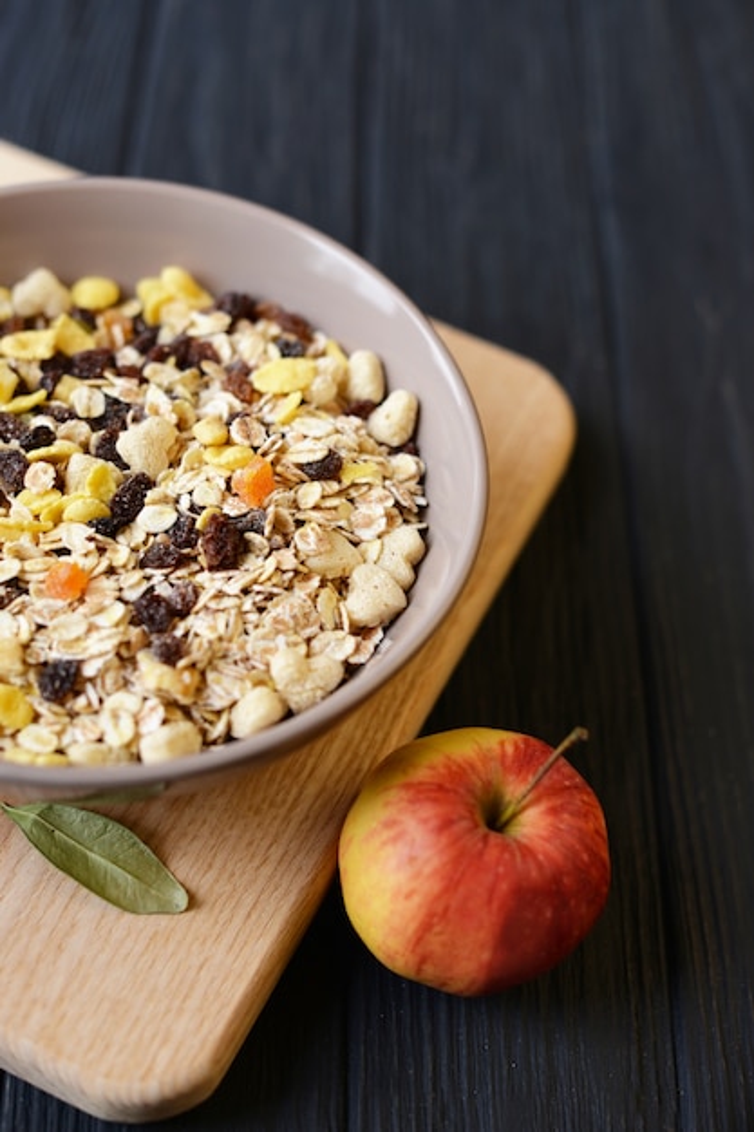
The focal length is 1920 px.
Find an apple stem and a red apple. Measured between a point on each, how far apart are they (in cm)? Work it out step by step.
Apple stem: pixel (543, 771), depth ≈ 47.7 cm
Red apple: pixel (476, 858), depth ≈ 46.9 cm
Difference across the image ≈ 2.7 cm
Depth difference = 47.7 - 46.9 = 0.8 cm
Distance = sqrt(difference across the image^2 + depth difference^2) = sqrt(2.7^2 + 0.8^2) = 2.8 cm
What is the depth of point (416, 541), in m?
0.511
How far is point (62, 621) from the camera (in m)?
0.478
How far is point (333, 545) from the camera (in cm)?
50.2
